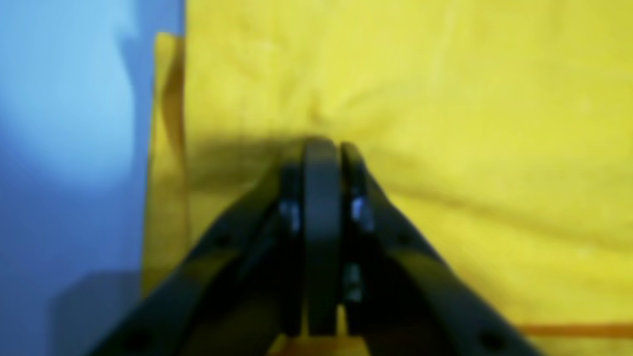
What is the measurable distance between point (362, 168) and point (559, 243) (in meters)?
0.073

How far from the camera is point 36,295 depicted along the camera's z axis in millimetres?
128

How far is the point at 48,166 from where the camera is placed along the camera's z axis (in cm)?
12.9

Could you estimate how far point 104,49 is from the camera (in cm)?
12.7

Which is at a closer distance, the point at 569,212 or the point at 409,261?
the point at 409,261

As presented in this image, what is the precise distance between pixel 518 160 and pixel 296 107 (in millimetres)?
68

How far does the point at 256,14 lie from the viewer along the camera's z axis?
12.9 cm

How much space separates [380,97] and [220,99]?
1.83 inches

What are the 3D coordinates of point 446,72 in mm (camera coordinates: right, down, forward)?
(39, -32, 136)

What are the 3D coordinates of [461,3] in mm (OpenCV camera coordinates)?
(44, -53, 135)

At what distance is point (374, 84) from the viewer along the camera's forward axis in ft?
0.439

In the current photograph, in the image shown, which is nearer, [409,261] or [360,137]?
[409,261]

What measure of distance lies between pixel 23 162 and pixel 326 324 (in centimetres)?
9.9

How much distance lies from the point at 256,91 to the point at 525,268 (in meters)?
0.094

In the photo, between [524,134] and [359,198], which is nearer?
[359,198]

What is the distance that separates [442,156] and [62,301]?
0.117m

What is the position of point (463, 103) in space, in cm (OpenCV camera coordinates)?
(4.4, -2.2, 13.4)

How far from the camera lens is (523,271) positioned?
133mm

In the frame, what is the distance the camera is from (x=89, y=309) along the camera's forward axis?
128 mm

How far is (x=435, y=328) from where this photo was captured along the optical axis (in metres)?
0.067

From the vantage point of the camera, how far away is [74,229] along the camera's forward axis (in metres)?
0.130
